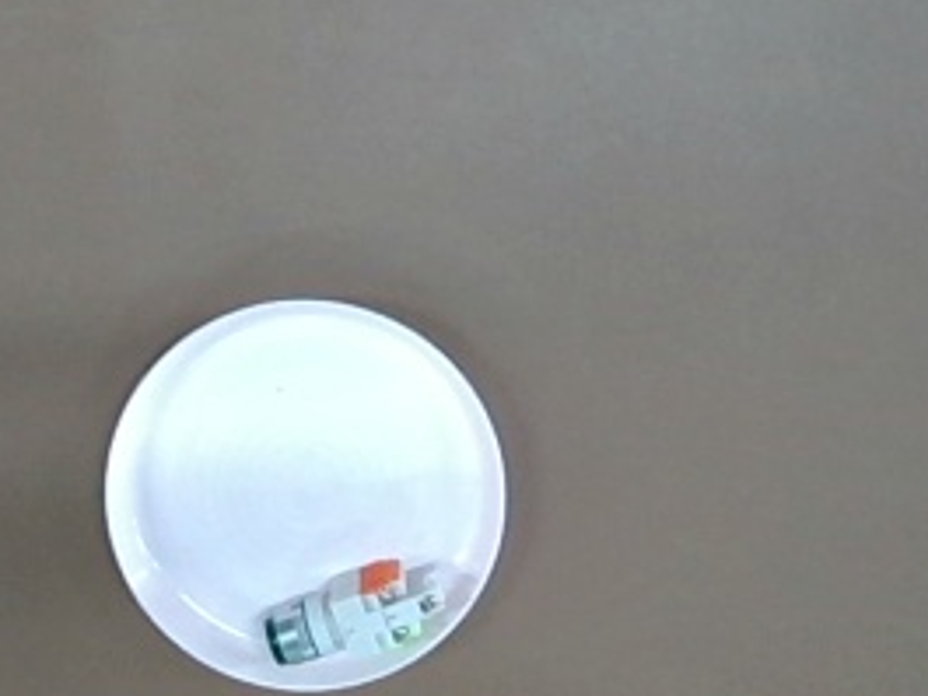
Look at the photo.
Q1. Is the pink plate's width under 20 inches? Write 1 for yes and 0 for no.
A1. 1

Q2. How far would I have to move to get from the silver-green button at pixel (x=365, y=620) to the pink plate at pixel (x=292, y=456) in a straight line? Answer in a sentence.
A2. distance from the silver-green button to the pink plate is roughly 3.2 inches

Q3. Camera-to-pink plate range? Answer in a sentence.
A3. The pink plate is at a depth of 24.9 inches.

